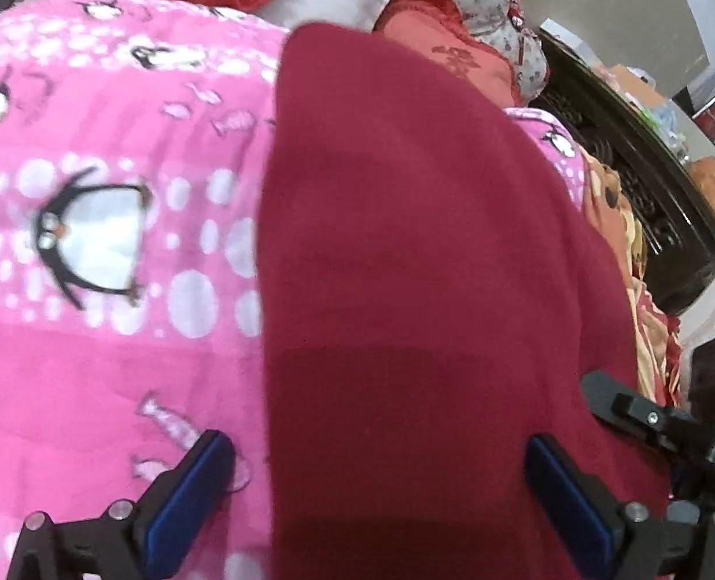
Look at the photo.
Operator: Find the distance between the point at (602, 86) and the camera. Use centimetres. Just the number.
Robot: 76.5
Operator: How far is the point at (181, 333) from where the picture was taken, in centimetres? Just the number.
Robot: 10.9
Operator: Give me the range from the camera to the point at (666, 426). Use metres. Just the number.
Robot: 0.099
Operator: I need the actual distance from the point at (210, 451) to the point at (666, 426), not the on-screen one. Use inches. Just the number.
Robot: 6.9
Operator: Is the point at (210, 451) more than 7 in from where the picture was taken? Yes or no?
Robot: no
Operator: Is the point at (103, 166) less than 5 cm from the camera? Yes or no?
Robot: no
